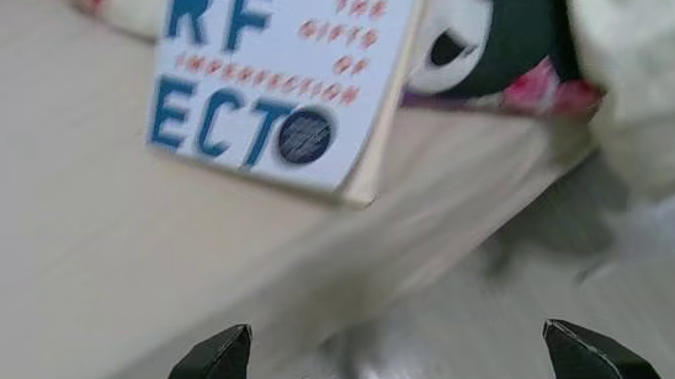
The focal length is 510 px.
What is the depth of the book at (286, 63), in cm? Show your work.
Physical size ≈ 11.8 cm
Opposite edges: (162, 31), (401, 93)
Size in the image = √((401 − 162)² + (93 − 31)²) = 247 px
Depth = focal length × physical size / size in the image = 510 × 11.8 / 247 = 24.4 cm
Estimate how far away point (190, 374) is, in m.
0.09
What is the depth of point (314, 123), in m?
0.23
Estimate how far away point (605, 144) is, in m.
0.28
